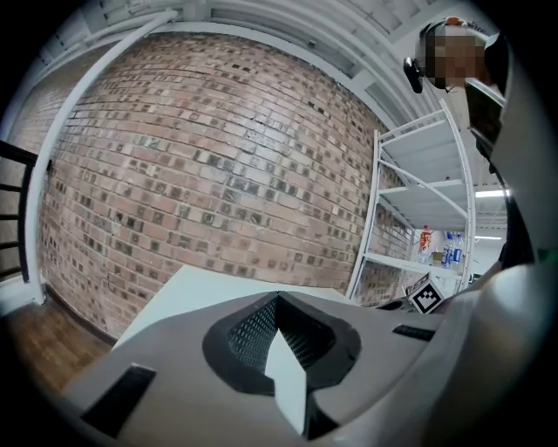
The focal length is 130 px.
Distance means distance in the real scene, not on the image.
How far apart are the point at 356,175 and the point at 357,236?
0.40 m

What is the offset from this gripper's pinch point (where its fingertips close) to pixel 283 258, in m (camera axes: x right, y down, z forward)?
(0.016, 0.125, 0.510)

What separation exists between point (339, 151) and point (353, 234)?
537 millimetres

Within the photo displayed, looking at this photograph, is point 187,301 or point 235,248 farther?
point 235,248

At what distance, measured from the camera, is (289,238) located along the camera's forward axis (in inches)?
24.68

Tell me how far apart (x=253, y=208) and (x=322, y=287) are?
0.59 meters

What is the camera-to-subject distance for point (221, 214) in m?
0.52

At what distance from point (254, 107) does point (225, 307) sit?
81.4cm

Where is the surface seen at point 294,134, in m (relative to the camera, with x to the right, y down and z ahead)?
(0.083, -0.473, 0.628)

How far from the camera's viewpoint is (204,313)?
64mm

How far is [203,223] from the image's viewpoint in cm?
50.1

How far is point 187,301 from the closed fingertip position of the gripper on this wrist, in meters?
0.34

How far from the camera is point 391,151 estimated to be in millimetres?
783

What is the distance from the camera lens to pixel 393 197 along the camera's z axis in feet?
2.38

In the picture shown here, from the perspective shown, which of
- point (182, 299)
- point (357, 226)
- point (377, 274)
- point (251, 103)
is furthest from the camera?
point (377, 274)

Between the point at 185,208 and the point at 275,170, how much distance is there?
0.43 m

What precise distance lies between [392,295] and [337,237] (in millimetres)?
1217

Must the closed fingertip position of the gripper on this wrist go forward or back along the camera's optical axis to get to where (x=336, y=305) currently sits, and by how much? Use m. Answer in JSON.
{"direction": "back", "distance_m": 0.033}

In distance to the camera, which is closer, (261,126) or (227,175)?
(227,175)

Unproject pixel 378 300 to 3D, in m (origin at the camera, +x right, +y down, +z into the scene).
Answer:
(0.955, 0.754, 0.965)

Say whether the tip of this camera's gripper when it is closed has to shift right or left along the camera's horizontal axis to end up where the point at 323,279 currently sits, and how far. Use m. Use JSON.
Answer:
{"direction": "right", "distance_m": 0.254}

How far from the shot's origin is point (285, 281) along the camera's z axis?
62.5 centimetres

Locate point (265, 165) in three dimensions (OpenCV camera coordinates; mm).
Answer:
(-62, -263, 583)

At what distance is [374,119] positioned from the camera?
35.33 inches

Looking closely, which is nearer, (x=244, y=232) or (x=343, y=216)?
(x=244, y=232)

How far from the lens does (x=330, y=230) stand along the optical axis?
711mm

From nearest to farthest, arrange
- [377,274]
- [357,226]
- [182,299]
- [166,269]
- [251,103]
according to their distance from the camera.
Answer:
[182,299]
[166,269]
[251,103]
[357,226]
[377,274]
